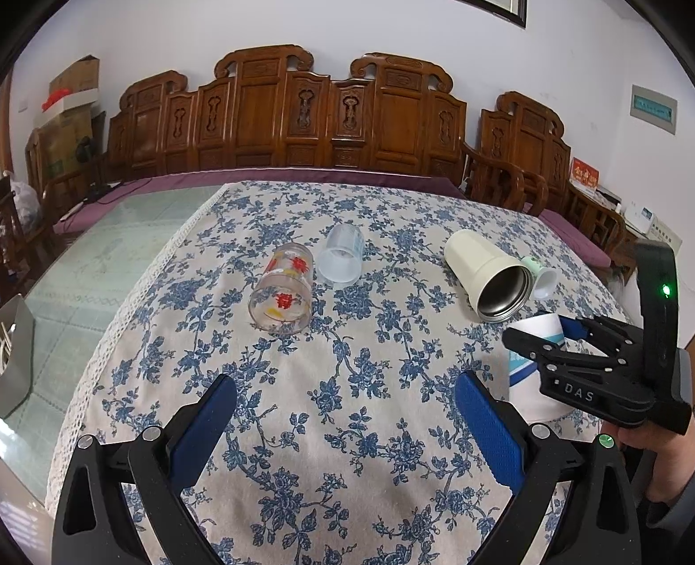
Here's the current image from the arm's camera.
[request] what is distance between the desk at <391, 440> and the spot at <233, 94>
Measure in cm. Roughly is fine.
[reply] That's roughly 153 centimetres.
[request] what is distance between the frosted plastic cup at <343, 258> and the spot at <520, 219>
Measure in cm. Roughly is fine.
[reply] That's roughly 66 centimetres.
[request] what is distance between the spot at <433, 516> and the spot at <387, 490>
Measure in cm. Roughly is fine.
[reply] That's roughly 5 centimetres.
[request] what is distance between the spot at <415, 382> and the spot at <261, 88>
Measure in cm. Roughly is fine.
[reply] That's roughly 144 centimetres.
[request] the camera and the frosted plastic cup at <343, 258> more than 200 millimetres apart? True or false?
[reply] true
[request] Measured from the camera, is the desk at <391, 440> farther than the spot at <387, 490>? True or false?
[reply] true
